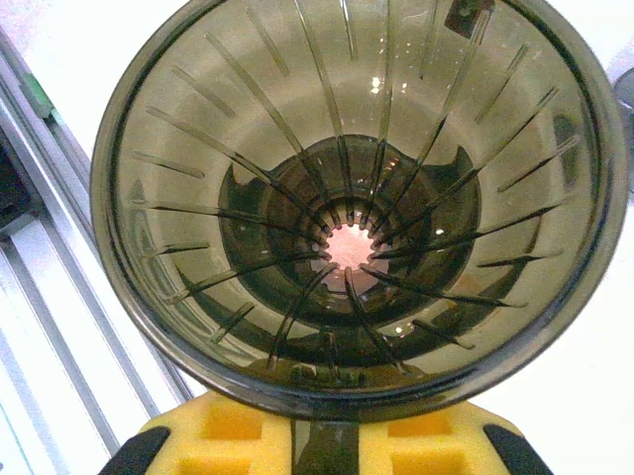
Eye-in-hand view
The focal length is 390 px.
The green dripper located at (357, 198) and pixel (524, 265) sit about 86 mm from each other.
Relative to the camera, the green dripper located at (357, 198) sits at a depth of 165 mm.
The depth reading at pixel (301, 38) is 112 mm.
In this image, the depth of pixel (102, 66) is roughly 283 mm.
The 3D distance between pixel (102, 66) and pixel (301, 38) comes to 238 mm.
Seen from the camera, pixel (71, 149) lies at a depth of 271 mm.
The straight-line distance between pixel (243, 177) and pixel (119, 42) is 233 mm.
